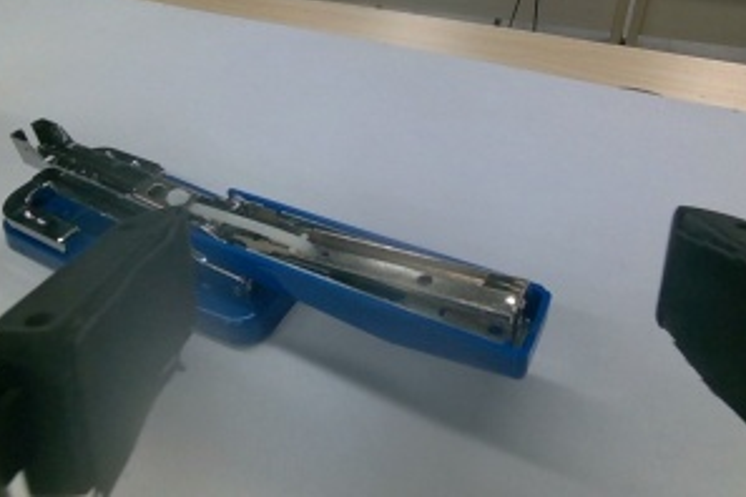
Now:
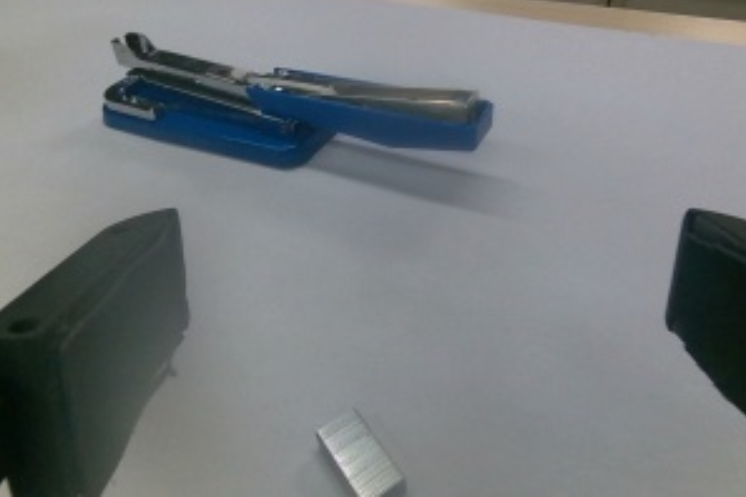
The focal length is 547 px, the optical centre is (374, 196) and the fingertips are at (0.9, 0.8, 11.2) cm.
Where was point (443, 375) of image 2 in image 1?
out of view
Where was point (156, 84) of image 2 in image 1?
[70, 198]
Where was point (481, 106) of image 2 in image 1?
[533, 301]
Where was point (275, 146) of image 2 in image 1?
[226, 316]
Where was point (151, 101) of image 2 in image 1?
[64, 223]
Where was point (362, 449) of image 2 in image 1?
out of view
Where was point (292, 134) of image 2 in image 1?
[248, 296]
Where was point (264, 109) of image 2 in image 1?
[211, 258]
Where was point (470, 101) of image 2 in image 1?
[520, 298]
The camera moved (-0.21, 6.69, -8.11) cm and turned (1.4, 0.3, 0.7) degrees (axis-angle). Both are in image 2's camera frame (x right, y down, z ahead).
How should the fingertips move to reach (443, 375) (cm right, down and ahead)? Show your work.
Match in image 1: out of view, so can't triangulate
Depth ≈ 16.7 cm
Right of the camera = (x − centre x) × depth / focal length = (443 − 374) × 16.7 / 547 = 2.1 cm
Down from the camera = (y − centre y) × depth / focal length = (375 − 196) × 16.7 / 547 = 5.5 cm
Offset = (right, down, depth) − fingertips = (2.1, 5.5, 16.7) − (0.9, 0.8, 11.2) = (1.2, 4.7, 5.5) cm
Would the fingertips close on that exact spot? no
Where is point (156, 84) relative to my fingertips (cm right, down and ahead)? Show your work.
Match in image 1: (70, 198)
Lens distortion: small
With the camera's turn undone = (70, 198) rotated by (-1.4, -0.3, -0.7) degrees = (66, 215)
Disparity in y = 215 − 84 = 131 px
Pixels from centre = 215 − 196 = 19 px
Depth = (focal length × move down − pixels from centre × move ahead) / disparity = (547 × 6.69 − 19 × (-8.11)) / 131 = (3659.43 − (-154.09)) / 131 = 3813.52 / 131 = 29.1 cm
Right of the camera = (x − centre x) × depth / focal length = (156 − 374) × 29.1 / 547 = -11.6 cm
Down from the camera = (y − centre y) × depth / focal length = (84 − 196) × 29.1 / 547 = -6.0 cm
Offset = (right, down, depth) − fingertips = (-11.6, -6.0, 29.1) − (0.9, 0.8, 11.2) = (-12.5, -6.8, 17.9) cm
Would the fingertips close on that exact spot? no
